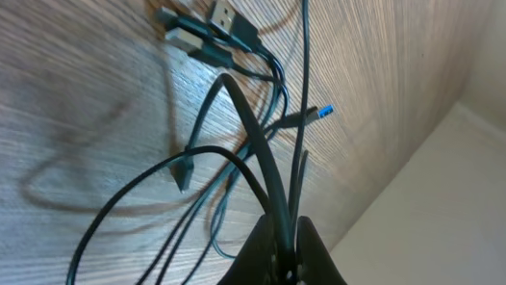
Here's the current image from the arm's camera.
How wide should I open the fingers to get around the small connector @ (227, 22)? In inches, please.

0.6 in

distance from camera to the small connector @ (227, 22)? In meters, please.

0.153 m

